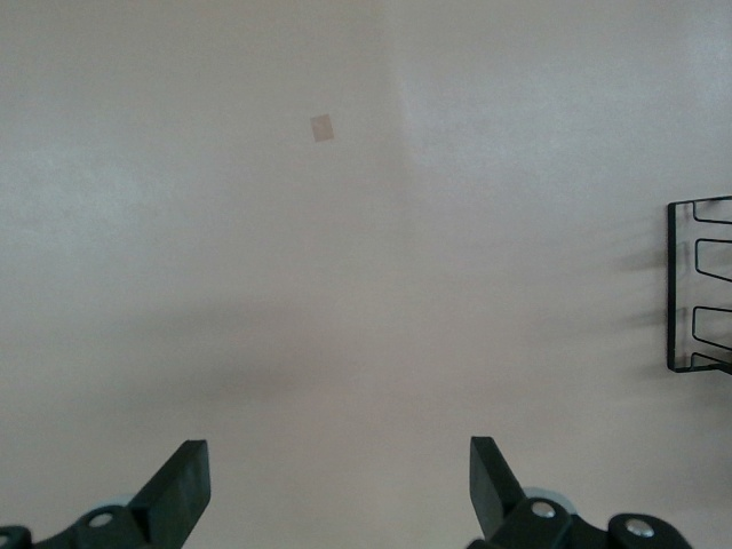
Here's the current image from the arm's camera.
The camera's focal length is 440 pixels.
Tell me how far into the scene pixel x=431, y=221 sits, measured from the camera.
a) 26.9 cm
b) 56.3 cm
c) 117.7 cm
b
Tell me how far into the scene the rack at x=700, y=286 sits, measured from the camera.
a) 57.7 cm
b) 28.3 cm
a
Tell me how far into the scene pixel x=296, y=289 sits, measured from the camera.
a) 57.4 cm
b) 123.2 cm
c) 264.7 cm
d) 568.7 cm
a
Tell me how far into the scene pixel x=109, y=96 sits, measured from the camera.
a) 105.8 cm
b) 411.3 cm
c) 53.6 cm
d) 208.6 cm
c
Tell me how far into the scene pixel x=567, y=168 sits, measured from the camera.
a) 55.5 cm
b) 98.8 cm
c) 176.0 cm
a
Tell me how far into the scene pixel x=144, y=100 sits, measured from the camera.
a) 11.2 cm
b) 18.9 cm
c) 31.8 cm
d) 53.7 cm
d
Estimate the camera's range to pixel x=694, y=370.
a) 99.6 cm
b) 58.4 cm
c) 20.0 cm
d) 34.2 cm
b
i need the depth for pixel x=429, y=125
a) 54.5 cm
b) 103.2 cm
a
